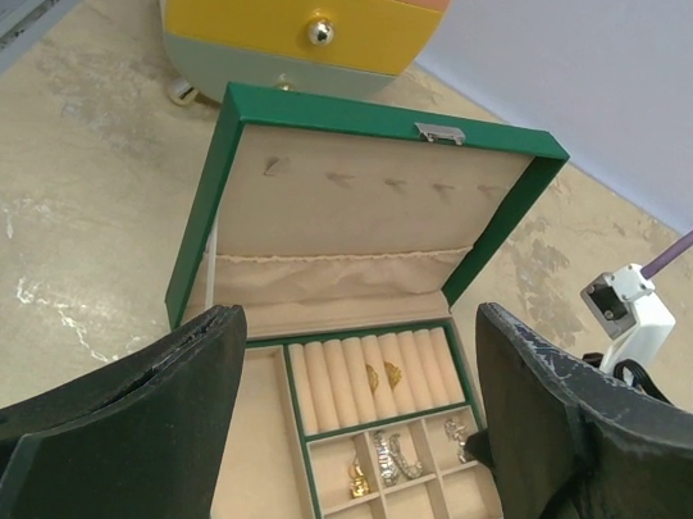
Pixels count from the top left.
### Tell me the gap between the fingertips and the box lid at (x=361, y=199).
19.7cm, roughly.

